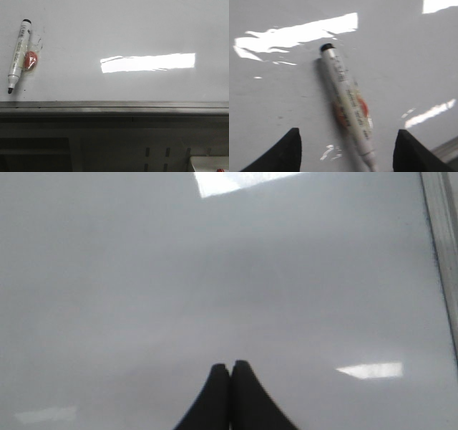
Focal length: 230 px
fingers to the pen @ [348, 108] how far
Give it in centimeters.
=> 8.8 cm
